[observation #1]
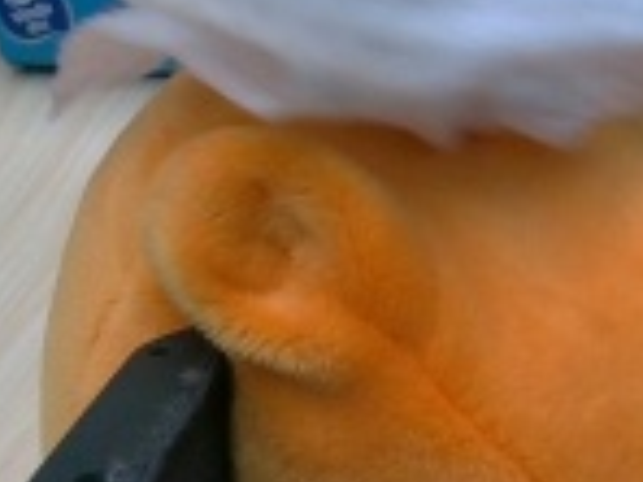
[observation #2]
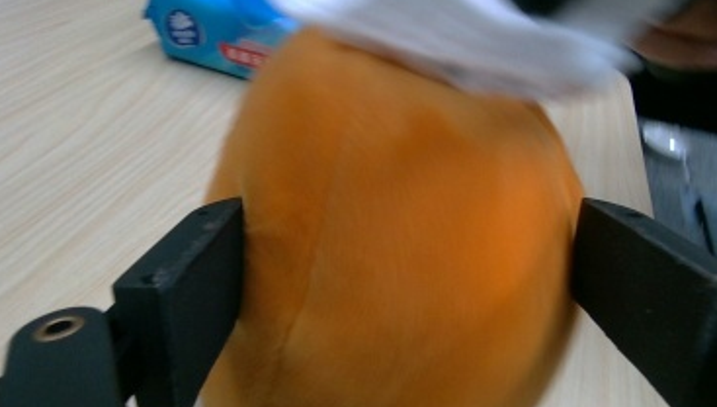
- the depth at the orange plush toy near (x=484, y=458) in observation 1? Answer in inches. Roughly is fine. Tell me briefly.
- Its depth is about 3 inches.
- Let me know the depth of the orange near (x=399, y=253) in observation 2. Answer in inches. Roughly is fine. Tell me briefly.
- It's roughly 3 inches from the lens.
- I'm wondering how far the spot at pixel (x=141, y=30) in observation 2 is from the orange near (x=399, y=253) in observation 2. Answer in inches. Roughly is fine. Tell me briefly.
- I get 15 inches.
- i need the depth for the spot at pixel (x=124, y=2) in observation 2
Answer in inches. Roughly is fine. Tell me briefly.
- Depth: 16 inches.
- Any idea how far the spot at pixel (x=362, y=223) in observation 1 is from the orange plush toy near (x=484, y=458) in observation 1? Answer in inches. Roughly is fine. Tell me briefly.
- It comes to 1 inch.
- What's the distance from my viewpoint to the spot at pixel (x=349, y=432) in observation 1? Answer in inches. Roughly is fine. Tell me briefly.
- 3 inches, roughly.
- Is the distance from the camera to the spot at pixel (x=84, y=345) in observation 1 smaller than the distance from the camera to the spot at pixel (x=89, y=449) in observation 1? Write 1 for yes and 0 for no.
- 0
